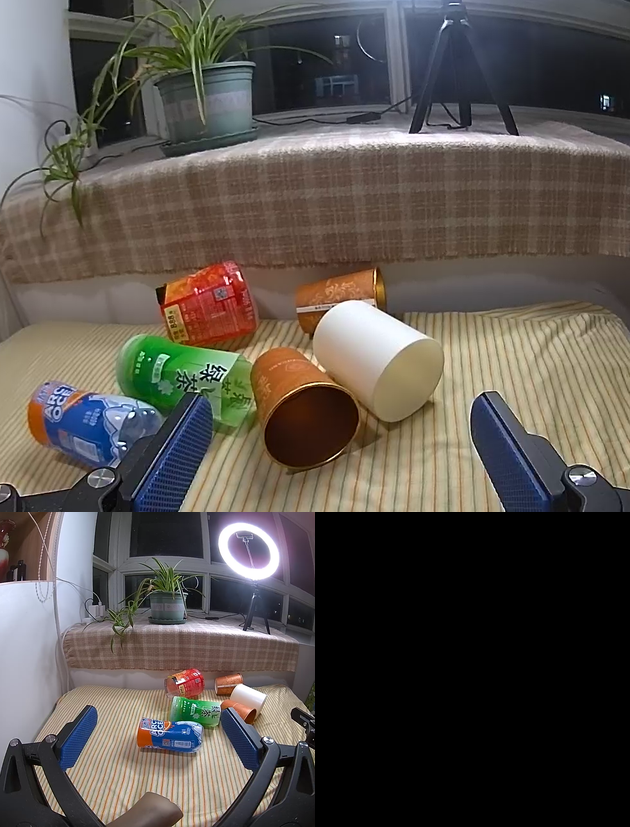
Prompt: Estimate depth: the white cup at (378, 368). Measure in millimetres. Reply in plain English.
Response: It's roughly 269mm from the lens.

Prompt: Let me know the depth of the surface at (98, 212). Measure in millimetres. Reply in plain English.
Response: Maybe 461mm.

Prompt: How far away does the red cup at (209, 307) sit from the point where this was shot? Measure in millimetres. Reply in plain English.
Response: It's about 386mm away.

Prompt: Which is further into the scene, the copper cup at (306, 410) or the surface at (544, 212)? Reply in plain English.
Response: The surface at (544, 212) is further away.

Prompt: I need the actual distance from the surface at (395, 31) to the copper cup at (306, 410), not the on-screen one. Measure in millimetres. Reply in plain English.
Response: roughly 1060mm

Prompt: The white cup at (378, 368) to the red cup at (209, 307), how far? Measure in millimetres. Reply in plain English.
Response: Just about 195mm.

Prompt: Say whether the surface at (425, 385) sits closer to the lens than the surface at (395, 31) does. True or false?
Response: True.

